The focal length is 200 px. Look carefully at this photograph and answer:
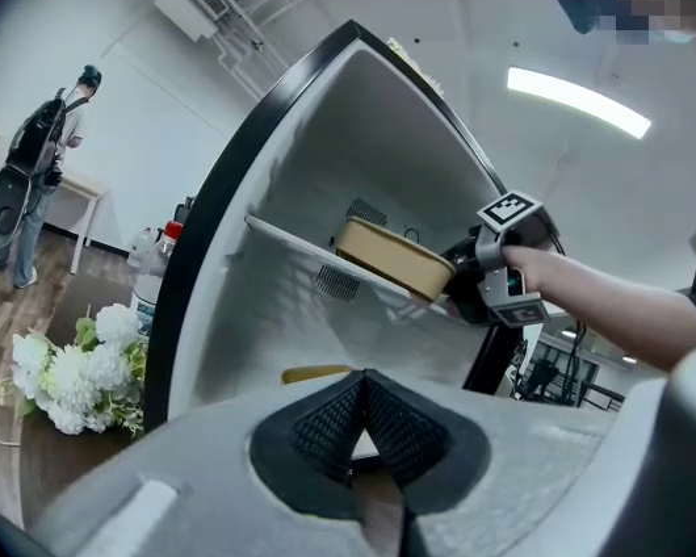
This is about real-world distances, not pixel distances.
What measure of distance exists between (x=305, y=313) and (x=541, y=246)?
0.39 metres

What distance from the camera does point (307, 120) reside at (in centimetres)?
15.1

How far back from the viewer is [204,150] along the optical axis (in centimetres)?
200.6

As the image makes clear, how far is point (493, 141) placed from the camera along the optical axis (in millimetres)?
2144

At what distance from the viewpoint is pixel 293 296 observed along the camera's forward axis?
357mm

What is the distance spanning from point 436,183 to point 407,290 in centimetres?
19.5

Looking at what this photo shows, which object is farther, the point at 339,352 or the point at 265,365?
the point at 339,352

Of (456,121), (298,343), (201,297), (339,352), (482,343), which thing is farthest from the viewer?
(339,352)

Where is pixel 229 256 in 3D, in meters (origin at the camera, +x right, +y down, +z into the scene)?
(-0.095, -0.017, 0.146)

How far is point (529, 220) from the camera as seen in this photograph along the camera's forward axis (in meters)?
0.18

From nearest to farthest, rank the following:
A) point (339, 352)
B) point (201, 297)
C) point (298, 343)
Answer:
point (201, 297)
point (298, 343)
point (339, 352)

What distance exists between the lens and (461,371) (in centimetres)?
28.9

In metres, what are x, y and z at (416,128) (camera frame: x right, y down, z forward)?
(0.082, -0.186, 0.197)

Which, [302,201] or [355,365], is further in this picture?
[355,365]

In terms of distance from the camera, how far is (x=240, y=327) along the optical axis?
0.32 meters

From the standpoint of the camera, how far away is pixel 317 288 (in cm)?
37.4

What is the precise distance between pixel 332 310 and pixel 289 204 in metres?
0.22

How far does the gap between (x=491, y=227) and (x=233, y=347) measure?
42.5 cm

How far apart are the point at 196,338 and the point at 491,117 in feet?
11.42

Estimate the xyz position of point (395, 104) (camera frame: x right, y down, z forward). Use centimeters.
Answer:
(5.1, -19.8, 17.5)

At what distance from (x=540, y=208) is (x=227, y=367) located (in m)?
0.47

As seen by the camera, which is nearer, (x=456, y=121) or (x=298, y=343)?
(x=456, y=121)

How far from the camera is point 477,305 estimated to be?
0.23 metres
